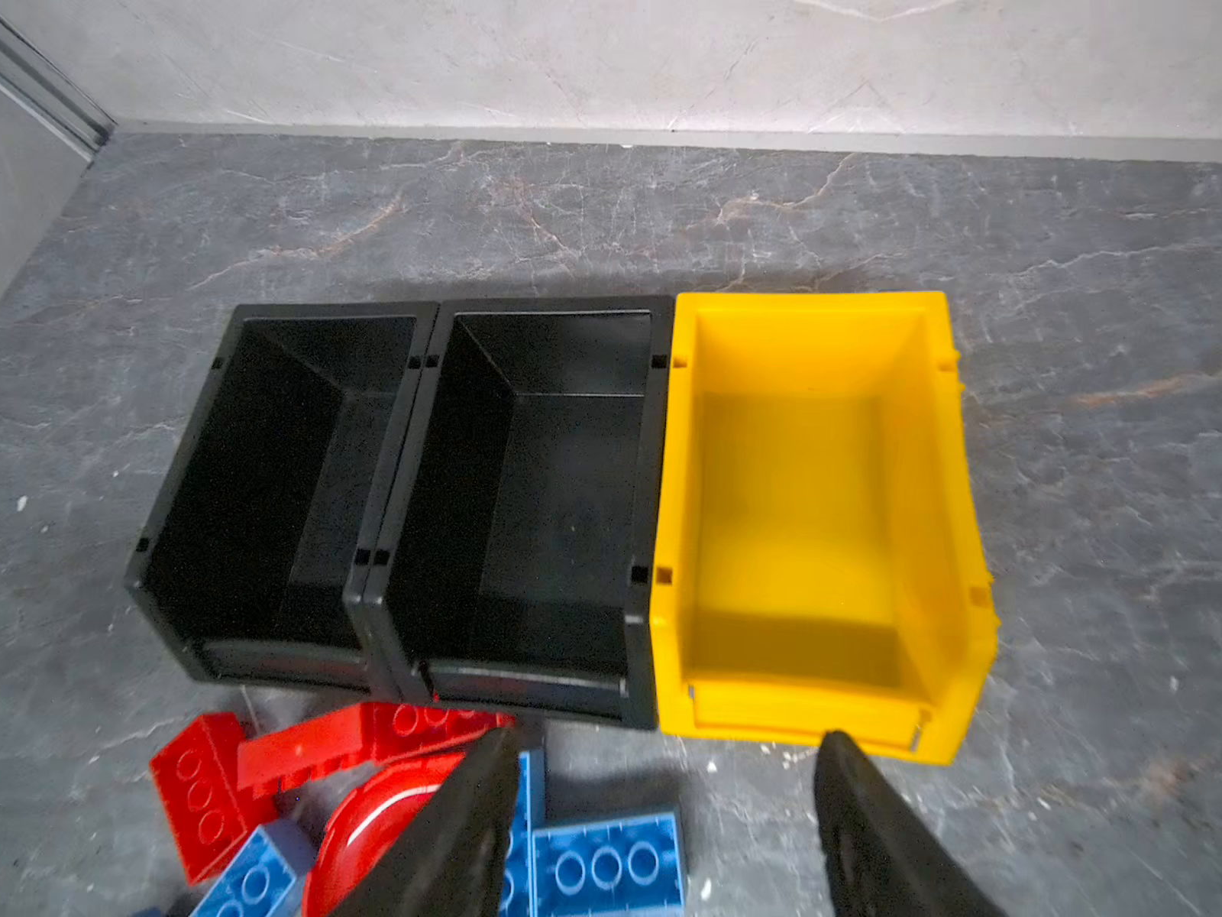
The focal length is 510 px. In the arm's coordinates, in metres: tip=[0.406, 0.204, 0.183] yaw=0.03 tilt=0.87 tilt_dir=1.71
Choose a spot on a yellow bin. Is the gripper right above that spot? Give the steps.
Yellow bin: pixel (822, 603)
Where the gripper would land: (704, 714)
Gap right in the image ≈ 0.058 m
Gap up in the image ≈ 0.045 m
Image right, in the arm's axes = (cos(yaw), sin(yaw)) = (cos(0.03), sin(0.03)) = (1.000, 0.030)
Image up, in the arm's axes = (-sin(yaw), cos(yaw)) = (-0.030, 1.000)
Move = gap right × image right + gap up × image up = 0.058 × (1.000, 0.030) + 0.045 × (-0.030, 1.000) = (0.057, 0.047) m
Goal = tip + move = (0.406, 0.204) + (0.057, 0.047) = (0.463, 0.251) m
Distance to move = √(0.057² + 0.047²) = 0.074 m
Lined up (within 0.02 m)? 0.074 ≥ 0.02, so no
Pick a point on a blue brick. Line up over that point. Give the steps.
Blue brick: pixel (609, 867)
Where the gripper would land: (704, 714)
Gap right in the image ≈ -0.045 m
Gap up in the image ≈ -0.057 m
Image right, in the arm's axes = (cos(yaw), sin(yaw)) = (cos(0.03), sin(0.03)) = (1.000, 0.030)
Image up, in the arm's axes = (-sin(yaw), cos(yaw)) = (-0.030, 1.000)
Move = gap right × image right + gap up × image up = -0.045 × (1.000, 0.030) + (-0.057) × (-0.030, 1.000) = (-0.043, -0.058) m
Goal = tip + move = (0.406, 0.204) + (-0.043, -0.058) = (0.363, 0.146) m
Distance to move = √((-0.043)² + (-0.058)²) = 0.072 m
Lined up to begin with (within 0.02 m)? 0.072 ≥ 0.02, so no
